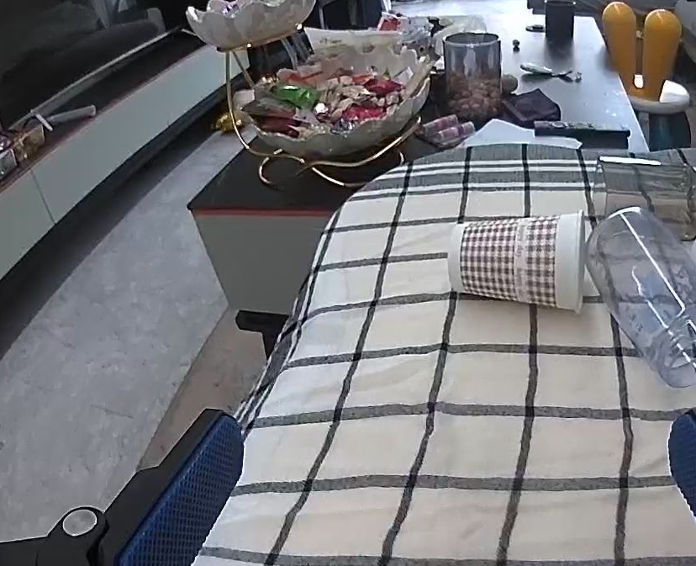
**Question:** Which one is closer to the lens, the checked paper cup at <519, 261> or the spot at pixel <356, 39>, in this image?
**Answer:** The checked paper cup at <519, 261>

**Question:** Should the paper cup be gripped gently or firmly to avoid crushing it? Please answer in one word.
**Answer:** Gently

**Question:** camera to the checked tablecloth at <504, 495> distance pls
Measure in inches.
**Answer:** Roughly 10.2 inches

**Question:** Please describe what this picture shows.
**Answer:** The picture shows an indoor scene in which cups rest on a cloth-covered surface in front of a gripper, with a tiered stand of wrapped sweets and a cluttered dark tabletop behind them.

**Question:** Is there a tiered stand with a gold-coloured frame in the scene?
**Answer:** Yes, there is.

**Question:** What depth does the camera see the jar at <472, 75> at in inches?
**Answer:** Roughly 31.2 inches

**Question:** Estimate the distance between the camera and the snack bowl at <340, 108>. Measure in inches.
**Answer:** Roughly 28.3 inches

